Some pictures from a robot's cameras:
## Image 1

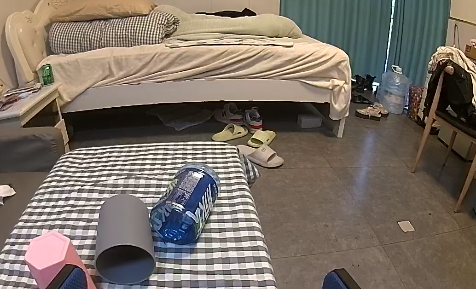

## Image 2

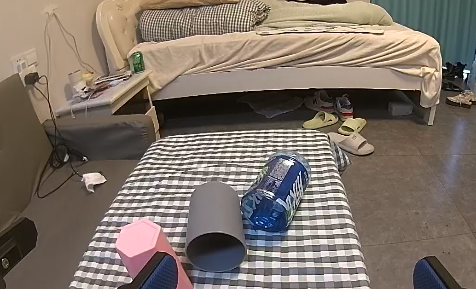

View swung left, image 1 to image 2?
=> Yes.
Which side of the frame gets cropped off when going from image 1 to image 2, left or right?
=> Right.
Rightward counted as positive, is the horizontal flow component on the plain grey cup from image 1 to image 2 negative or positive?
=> Positive.
